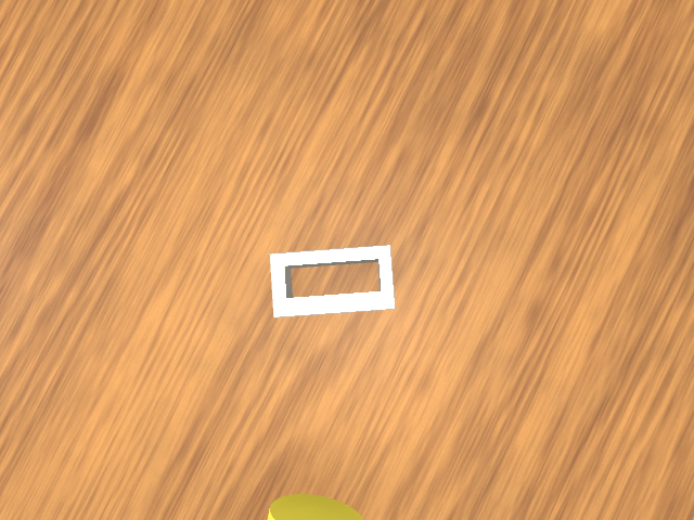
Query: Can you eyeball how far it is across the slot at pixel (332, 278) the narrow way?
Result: 1.6 cm.
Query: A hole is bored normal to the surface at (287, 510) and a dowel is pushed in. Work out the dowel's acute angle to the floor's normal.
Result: 90°.
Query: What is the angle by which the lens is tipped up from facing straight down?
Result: 4°.
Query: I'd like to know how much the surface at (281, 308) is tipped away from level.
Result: 0°.
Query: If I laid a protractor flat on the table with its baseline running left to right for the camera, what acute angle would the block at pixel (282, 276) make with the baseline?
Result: 4°.
